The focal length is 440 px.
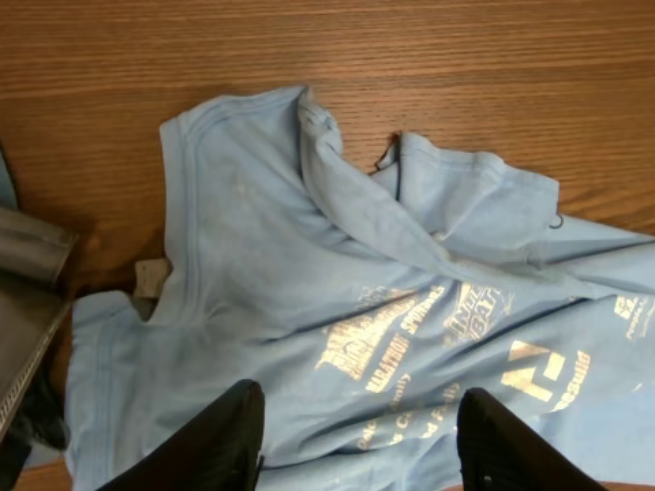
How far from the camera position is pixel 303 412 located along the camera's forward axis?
33.2 cm

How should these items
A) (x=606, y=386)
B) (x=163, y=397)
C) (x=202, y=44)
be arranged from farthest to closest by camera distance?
(x=606, y=386) → (x=163, y=397) → (x=202, y=44)

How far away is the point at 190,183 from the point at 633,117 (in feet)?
1.113

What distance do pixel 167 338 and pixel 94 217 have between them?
94 mm

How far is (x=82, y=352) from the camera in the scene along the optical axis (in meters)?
0.310

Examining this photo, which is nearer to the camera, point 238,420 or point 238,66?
point 238,420

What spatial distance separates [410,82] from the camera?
31.0 centimetres

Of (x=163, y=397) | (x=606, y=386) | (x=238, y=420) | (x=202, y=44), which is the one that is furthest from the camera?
(x=606, y=386)

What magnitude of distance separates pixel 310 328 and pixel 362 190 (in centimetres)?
10.7

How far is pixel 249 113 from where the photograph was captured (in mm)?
302

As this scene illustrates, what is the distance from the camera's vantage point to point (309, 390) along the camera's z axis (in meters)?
0.331

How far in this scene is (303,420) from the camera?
1.093ft

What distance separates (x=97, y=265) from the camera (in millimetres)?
306

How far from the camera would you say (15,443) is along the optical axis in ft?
0.840

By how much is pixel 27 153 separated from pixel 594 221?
0.405m

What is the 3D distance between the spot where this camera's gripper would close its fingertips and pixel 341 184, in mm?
227

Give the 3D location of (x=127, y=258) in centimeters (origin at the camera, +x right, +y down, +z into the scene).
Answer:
(-13.3, 0.9, 30.7)

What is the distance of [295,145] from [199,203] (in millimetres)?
76

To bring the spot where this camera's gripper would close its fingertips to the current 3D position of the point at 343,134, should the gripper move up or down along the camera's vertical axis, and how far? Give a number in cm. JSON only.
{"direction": "up", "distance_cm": 11.1}

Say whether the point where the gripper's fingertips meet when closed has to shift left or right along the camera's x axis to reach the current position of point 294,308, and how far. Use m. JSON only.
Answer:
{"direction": "left", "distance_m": 0.030}

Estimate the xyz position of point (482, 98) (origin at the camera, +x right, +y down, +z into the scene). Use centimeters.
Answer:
(11.4, -10.8, 31.6)

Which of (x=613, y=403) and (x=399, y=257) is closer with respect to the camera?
(x=399, y=257)

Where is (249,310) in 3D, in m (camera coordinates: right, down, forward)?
(-0.055, 0.046, 0.319)

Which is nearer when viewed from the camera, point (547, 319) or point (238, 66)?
point (238, 66)

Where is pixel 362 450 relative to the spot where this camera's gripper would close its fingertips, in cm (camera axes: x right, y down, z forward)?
(2.1, 12.6, 24.8)

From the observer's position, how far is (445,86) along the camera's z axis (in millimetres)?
312

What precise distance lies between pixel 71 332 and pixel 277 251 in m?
0.147
